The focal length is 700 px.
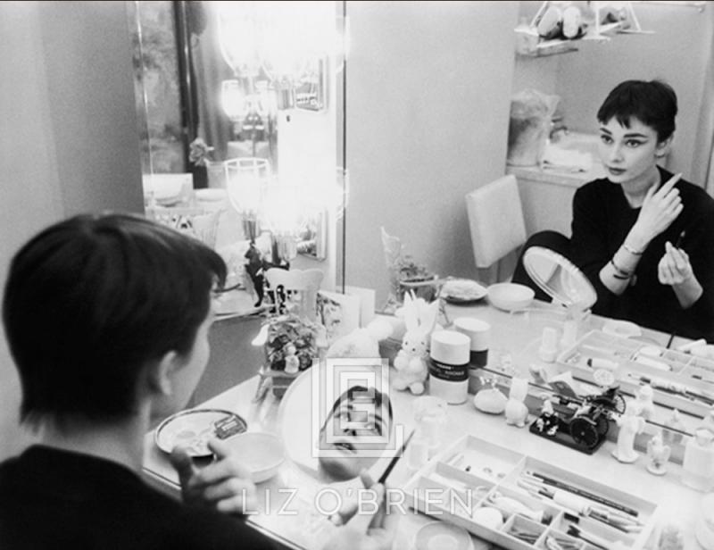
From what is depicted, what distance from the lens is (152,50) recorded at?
66.4 inches

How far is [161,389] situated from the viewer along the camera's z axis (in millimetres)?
765

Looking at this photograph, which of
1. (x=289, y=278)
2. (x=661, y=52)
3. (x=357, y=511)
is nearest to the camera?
(x=357, y=511)

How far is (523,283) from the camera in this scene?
139cm

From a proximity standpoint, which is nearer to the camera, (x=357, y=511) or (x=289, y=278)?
(x=357, y=511)

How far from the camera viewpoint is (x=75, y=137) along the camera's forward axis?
169 centimetres

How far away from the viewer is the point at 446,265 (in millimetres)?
1490

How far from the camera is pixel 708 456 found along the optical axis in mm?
1108

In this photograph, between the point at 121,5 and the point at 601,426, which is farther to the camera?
the point at 121,5

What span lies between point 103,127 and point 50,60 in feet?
0.64

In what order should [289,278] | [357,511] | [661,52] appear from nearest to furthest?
[357,511]
[661,52]
[289,278]

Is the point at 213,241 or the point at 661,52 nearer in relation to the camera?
the point at 661,52

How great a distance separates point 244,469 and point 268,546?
0.28 m

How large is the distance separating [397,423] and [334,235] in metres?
0.51

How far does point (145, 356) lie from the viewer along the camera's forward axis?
723 millimetres

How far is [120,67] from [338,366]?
925 mm

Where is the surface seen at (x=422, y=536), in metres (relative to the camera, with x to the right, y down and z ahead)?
(0.10, 0.38, 1.02)

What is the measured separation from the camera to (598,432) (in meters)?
1.22

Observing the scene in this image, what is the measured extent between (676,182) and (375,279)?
26.5 inches

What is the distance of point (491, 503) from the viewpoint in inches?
42.2

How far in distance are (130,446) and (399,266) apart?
878 millimetres

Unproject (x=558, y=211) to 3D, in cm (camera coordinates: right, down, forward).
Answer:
(38, -12, 133)

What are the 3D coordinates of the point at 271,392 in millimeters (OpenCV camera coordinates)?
(-175, 240, 1438)
